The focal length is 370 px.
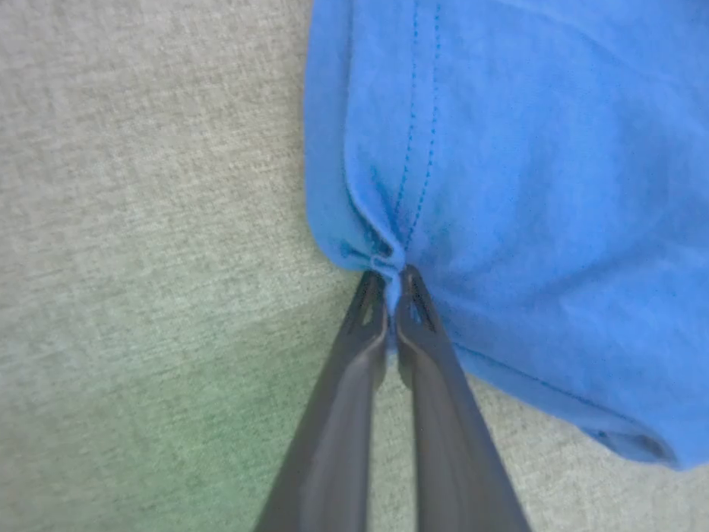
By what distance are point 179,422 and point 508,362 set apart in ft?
0.281

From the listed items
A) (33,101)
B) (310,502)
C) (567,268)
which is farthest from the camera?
(567,268)

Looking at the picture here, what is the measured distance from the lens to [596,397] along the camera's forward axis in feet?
0.344

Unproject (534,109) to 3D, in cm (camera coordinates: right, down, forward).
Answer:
(4.7, -4.1, 9.2)

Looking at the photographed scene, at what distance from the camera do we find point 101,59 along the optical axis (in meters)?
0.079

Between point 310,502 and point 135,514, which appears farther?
point 135,514

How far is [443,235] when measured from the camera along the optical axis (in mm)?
93

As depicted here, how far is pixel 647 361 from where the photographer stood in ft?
0.338

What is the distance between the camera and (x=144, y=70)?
0.261 feet

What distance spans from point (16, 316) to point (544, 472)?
0.473 feet

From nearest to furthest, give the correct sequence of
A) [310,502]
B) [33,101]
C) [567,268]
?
1. [310,502]
2. [33,101]
3. [567,268]

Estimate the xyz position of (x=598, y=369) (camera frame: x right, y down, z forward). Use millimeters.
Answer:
(70, 30, 102)

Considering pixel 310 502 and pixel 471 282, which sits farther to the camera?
pixel 471 282

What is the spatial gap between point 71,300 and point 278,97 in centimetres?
6.5

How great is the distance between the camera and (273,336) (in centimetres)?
9.1

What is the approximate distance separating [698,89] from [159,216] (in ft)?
0.496

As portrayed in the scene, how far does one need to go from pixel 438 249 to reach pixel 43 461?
108mm

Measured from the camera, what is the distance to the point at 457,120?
0.091 metres

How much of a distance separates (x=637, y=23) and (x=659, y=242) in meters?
0.062

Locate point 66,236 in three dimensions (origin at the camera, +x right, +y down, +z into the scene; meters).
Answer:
(-0.063, -0.006, 0.083)

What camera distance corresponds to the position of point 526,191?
9.5 centimetres

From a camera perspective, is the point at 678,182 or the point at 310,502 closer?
the point at 310,502

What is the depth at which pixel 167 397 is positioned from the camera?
0.091 metres
